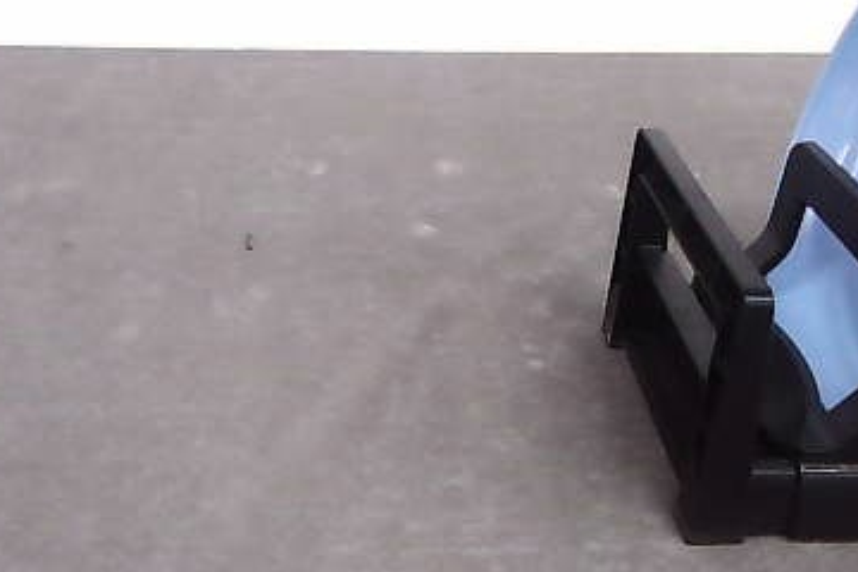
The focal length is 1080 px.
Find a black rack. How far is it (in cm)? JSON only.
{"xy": [768, 461], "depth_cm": 30.8}
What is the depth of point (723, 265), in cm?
28.4
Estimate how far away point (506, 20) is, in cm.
69.4
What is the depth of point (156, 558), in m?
0.300
